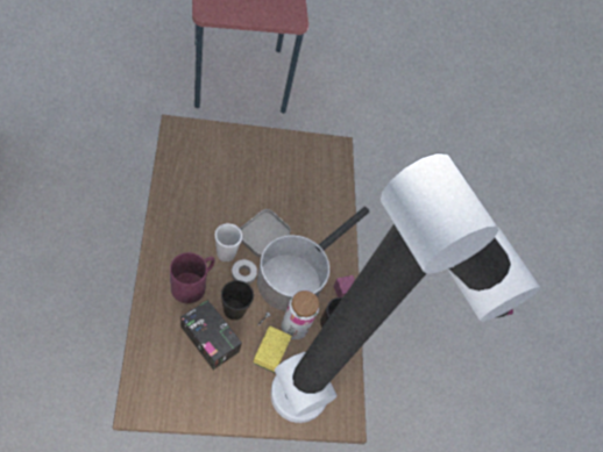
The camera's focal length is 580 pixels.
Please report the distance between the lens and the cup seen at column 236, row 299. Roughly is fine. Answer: 1.4 m
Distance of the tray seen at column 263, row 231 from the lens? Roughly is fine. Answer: 1.6 m
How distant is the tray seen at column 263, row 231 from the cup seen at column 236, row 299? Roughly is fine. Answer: 0.2 m
